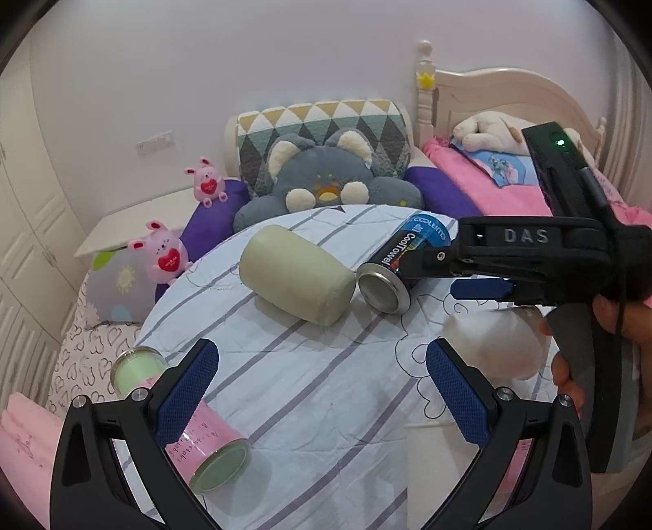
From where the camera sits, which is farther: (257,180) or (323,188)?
(257,180)

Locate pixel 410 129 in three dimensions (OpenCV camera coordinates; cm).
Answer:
(36.2, -56.0, 85.6)

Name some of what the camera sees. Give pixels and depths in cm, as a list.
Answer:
- striped round tabletop [326, 387]: 20.7 cm
- pink blanket [509, 195]: 66.2 cm
- pale green cup [295, 275]: 22.9 cm
- grey plush [326, 179]: 78.7 cm
- green candle jar [136, 369]: 16.0 cm
- pink cup [212, 452]: 12.0 cm

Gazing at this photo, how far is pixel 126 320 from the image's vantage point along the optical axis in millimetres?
776

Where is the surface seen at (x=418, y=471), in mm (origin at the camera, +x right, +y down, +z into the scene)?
(79, 163, 141)

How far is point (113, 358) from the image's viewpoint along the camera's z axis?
2.212 feet

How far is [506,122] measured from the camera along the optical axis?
0.738 meters

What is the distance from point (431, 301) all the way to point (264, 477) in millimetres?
243

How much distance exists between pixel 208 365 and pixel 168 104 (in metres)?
1.267

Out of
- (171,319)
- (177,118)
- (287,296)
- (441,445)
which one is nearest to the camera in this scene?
(441,445)

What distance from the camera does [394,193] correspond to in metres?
0.761

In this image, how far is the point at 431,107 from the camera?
2.879ft

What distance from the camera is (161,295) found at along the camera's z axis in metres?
0.527

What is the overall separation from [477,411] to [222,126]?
1.236 m

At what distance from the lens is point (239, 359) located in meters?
0.231

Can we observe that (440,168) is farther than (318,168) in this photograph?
Yes

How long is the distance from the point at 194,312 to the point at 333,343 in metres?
0.171

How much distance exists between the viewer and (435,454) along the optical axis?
148 mm
